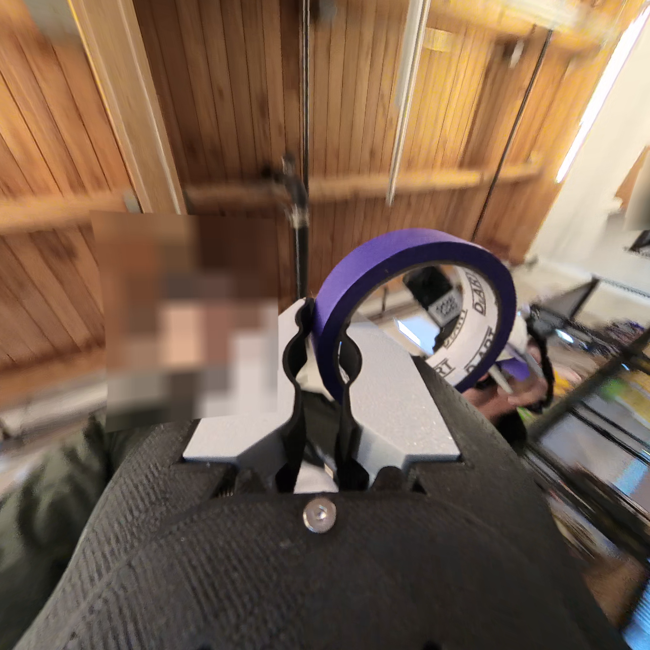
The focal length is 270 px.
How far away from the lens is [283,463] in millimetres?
74

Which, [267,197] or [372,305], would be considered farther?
[372,305]

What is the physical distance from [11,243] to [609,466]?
4286mm

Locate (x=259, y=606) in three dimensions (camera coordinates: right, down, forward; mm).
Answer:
(-10, 41, 40)

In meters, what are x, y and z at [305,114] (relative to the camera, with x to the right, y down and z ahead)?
(-0.128, -1.379, 1.791)

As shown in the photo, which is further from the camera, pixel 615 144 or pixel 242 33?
pixel 615 144

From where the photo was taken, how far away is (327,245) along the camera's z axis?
9.715 feet

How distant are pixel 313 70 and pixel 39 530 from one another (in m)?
2.73

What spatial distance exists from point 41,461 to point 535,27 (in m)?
4.12

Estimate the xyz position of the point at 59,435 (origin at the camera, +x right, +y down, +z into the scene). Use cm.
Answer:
(-193.1, 80.6, 198.2)

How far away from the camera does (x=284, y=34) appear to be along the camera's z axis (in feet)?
5.93

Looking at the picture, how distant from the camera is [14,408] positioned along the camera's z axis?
2.03m

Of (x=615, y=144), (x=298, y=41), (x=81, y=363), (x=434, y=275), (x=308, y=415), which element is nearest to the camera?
(x=434, y=275)

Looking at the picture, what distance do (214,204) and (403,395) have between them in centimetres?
227.8

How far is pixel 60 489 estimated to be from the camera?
0.969ft

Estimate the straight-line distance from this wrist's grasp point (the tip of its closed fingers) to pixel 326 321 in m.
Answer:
0.04

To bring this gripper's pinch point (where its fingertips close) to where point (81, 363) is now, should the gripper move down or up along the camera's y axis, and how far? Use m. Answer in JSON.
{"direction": "down", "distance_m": 0.335}

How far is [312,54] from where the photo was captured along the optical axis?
1955 millimetres

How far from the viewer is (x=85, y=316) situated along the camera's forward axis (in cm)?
214.3

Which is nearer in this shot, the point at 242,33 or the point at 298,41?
the point at 242,33

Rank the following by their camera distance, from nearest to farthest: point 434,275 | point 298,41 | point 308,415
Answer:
point 434,275 < point 308,415 < point 298,41

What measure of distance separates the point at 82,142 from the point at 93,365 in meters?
1.65

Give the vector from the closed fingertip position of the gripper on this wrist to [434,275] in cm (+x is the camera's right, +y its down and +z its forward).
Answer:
(13.5, -4.7, 17.9)

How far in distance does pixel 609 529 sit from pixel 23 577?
1864 mm

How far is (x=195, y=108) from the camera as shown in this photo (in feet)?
5.89

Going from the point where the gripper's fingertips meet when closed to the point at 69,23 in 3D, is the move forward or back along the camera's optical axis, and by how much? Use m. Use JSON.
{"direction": "forward", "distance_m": 1.081}

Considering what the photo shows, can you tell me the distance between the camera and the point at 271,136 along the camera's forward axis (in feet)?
6.92
